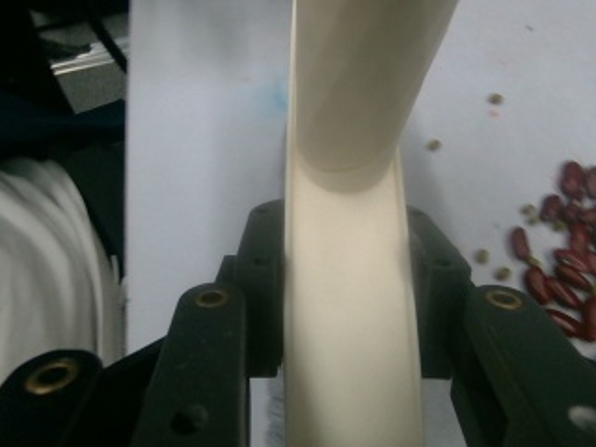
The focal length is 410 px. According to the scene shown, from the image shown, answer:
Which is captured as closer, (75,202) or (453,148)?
(453,148)

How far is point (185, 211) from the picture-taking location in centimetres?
18.7

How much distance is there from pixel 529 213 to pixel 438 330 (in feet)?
0.37

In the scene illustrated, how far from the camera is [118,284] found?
240 mm

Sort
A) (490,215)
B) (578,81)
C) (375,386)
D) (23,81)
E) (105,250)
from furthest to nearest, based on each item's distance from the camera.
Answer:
(23,81) > (105,250) > (578,81) > (490,215) > (375,386)

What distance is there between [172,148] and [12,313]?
4.07 inches

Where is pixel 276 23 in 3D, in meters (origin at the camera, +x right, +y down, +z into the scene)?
(-0.012, -0.116, 0.233)

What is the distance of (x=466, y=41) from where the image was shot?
211 mm

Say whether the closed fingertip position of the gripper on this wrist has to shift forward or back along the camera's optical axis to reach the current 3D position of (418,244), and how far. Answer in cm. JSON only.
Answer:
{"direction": "back", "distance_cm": 2.5}

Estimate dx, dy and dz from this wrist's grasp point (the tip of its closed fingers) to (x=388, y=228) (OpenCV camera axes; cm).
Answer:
(1.0, -0.5, -2.2)

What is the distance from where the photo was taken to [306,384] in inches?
3.01

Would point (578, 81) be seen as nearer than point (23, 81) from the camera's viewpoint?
Yes

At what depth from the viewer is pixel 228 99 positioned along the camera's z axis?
0.21 meters

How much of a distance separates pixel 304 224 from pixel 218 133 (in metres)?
0.13

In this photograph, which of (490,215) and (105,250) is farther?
(105,250)

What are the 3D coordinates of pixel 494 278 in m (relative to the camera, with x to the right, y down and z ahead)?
(0.077, 0.022, 0.158)

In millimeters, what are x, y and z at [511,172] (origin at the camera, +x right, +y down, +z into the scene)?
(94, -23, 177)

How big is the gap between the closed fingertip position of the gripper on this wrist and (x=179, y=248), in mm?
92

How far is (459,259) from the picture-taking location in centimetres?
8.1

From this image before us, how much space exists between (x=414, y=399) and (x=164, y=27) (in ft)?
0.81

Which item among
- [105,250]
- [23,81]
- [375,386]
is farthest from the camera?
[23,81]

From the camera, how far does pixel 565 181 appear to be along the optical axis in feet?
0.56

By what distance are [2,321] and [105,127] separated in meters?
0.16

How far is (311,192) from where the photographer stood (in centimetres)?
9.5

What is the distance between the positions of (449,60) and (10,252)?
23.9 centimetres

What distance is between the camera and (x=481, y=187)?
17.5cm

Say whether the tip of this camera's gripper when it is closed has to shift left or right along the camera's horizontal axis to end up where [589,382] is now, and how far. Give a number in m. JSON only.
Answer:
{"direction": "right", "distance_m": 0.029}
